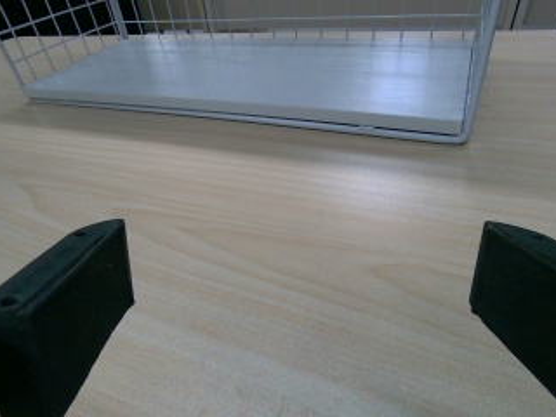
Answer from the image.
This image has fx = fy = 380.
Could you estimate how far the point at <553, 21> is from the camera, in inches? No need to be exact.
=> Approx. 50 inches.
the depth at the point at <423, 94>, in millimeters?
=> Approx. 256 millimeters.
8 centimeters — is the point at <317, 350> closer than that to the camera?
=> No.
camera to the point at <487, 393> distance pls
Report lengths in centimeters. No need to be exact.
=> Approx. 12 centimeters.
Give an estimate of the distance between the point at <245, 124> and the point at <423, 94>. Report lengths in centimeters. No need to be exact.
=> Approx. 12 centimeters.
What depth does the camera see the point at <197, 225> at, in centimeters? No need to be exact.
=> Approx. 20 centimeters.
